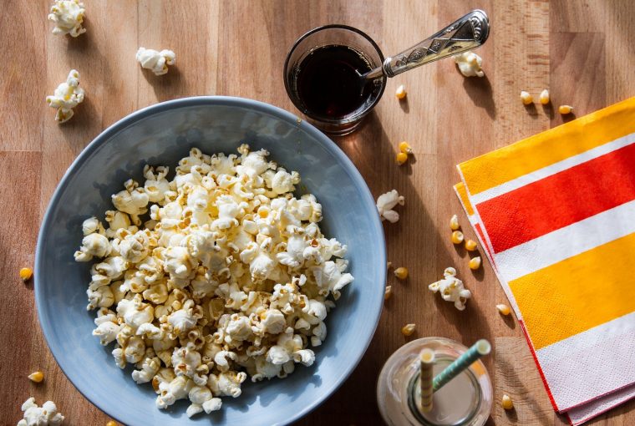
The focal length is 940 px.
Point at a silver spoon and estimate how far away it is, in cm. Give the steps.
Location: (436, 46)
Endpoints: (361, 81), (488, 22)
Apparent size = √((488 - 361)² + (81 - 22)²) = 140 px
Physical size ≈ 9.0 cm
Distance = focal length × physical size / apparent size = 940 × 9.0 / 140 = 60.4 cm
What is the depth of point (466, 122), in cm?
71.3
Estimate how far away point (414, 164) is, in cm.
70.9
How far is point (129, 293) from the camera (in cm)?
64.1
